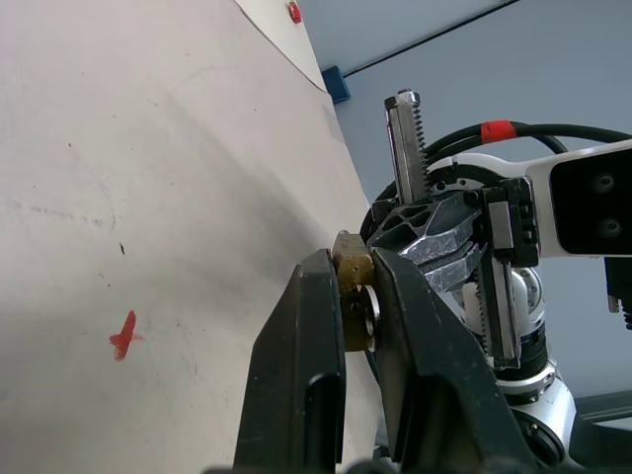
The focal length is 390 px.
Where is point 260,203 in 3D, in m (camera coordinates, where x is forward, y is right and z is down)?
(0.254, -0.036, -0.023)

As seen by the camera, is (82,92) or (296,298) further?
(82,92)

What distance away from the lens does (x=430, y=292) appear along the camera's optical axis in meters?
0.074

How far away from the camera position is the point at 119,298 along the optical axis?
12.4 centimetres

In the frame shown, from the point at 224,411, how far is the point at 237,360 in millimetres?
24

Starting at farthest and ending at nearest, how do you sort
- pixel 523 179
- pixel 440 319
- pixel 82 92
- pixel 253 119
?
pixel 253 119 → pixel 523 179 → pixel 82 92 → pixel 440 319

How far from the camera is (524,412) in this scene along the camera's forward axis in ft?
1.079

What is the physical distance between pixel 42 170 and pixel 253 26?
0.334 m

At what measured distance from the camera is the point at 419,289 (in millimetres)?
75

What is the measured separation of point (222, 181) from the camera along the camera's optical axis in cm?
21.7

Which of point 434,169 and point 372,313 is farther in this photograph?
point 434,169

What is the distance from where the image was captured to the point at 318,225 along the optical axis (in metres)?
0.362

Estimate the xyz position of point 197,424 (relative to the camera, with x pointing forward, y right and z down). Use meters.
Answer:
(0.136, -0.041, 0.066)

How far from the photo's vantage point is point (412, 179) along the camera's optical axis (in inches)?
6.90

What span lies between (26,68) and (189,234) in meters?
0.081

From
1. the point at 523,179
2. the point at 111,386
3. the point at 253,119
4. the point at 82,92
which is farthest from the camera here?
the point at 253,119

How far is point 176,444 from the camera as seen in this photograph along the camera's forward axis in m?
0.124

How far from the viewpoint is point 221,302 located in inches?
6.94

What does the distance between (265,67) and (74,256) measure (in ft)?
1.020

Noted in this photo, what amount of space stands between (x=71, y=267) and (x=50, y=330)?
0.020 m

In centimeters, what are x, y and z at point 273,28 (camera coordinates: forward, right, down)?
(46.0, -5.1, -25.1)

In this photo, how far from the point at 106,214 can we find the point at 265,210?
0.134m

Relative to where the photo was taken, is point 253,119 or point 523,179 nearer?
point 523,179
